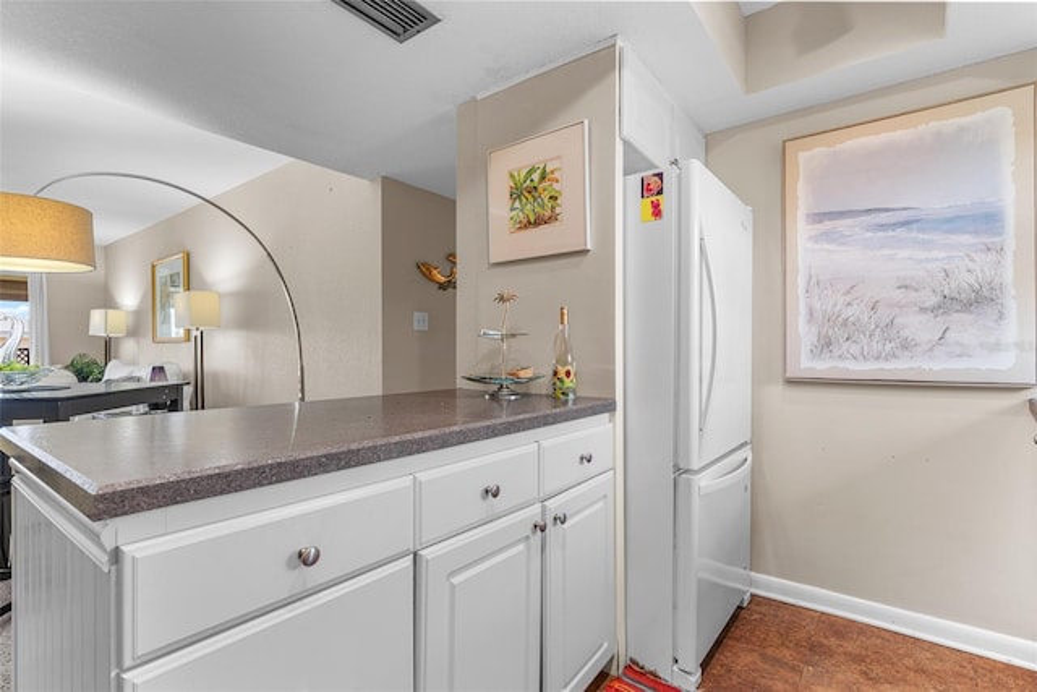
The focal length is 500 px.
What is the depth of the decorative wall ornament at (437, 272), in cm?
351.7
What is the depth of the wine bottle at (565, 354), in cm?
176.5
